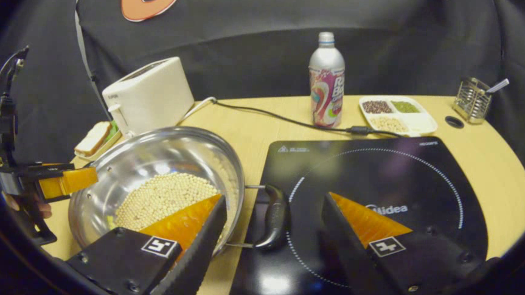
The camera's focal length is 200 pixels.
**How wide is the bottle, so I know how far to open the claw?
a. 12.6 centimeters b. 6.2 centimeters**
b

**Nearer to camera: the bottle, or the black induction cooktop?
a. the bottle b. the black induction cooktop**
b

